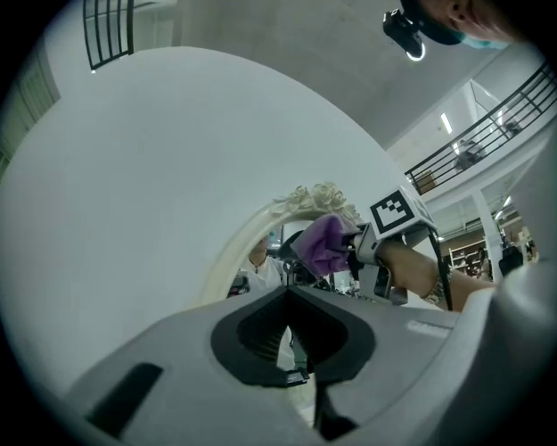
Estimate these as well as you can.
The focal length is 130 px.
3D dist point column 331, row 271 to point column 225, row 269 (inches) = 8.3
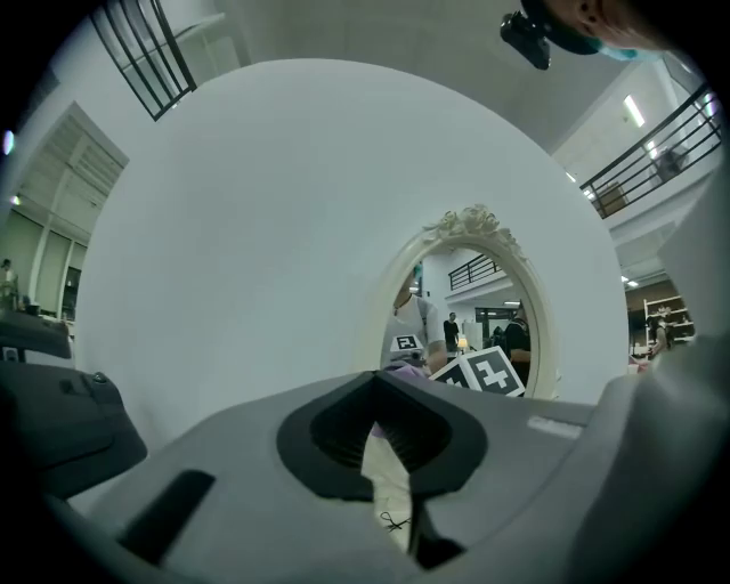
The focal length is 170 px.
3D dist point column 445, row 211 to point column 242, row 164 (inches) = 21.9
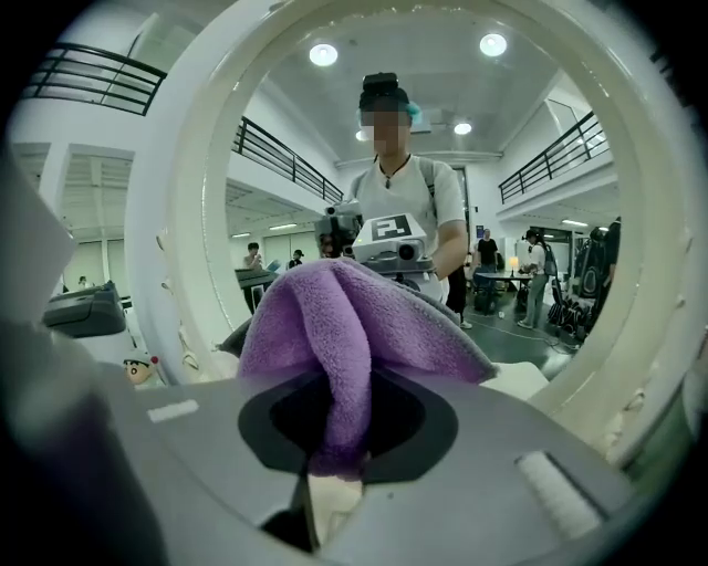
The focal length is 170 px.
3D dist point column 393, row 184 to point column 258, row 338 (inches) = 23.4
